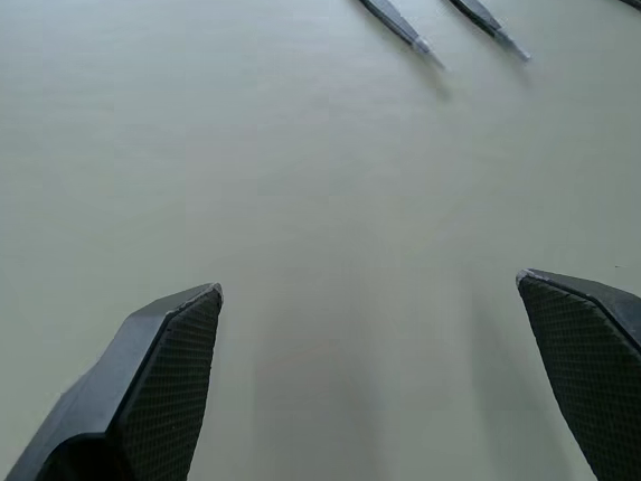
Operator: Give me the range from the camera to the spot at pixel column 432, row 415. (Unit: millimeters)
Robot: 106mm
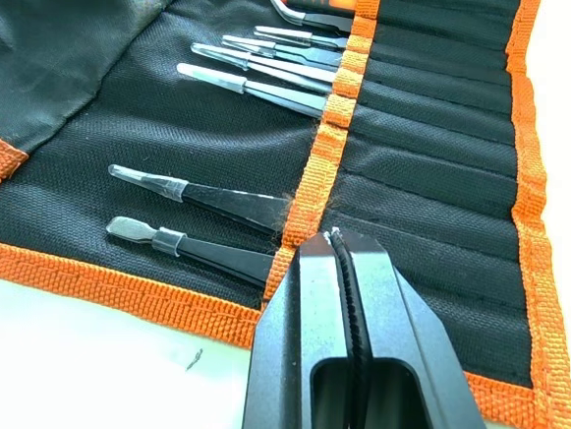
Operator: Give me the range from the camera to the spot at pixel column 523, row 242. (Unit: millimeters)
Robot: 108mm
